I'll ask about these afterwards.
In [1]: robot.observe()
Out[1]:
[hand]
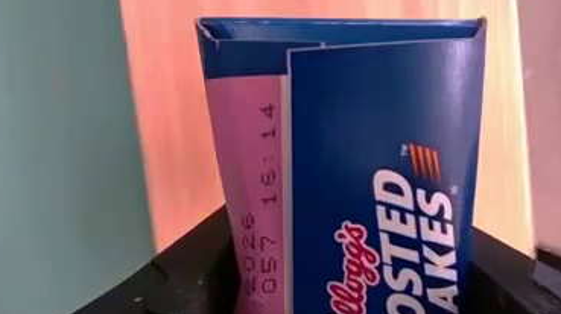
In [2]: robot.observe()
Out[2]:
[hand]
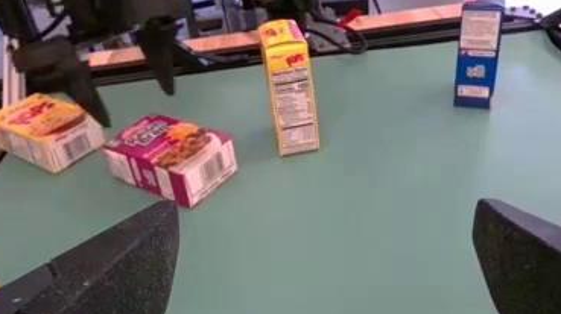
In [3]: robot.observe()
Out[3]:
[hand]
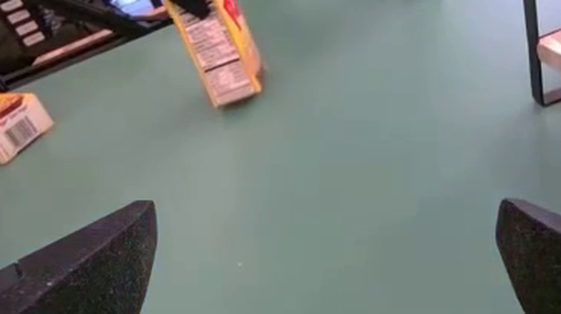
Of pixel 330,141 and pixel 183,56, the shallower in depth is pixel 330,141.
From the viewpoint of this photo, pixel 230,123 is 17 inches away.
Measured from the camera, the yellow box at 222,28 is 16 inches away.
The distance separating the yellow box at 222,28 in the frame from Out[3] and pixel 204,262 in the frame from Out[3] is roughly 8 inches.
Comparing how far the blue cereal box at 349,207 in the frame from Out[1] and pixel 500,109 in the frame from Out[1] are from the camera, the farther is pixel 500,109 in the frame from Out[1].
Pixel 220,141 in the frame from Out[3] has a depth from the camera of 16 inches.
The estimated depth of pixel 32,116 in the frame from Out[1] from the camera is 10 inches.
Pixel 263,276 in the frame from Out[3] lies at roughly 11 inches from the camera.
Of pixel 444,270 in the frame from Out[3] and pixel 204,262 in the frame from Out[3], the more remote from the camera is pixel 204,262 in the frame from Out[3].
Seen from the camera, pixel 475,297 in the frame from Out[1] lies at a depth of 3 inches.
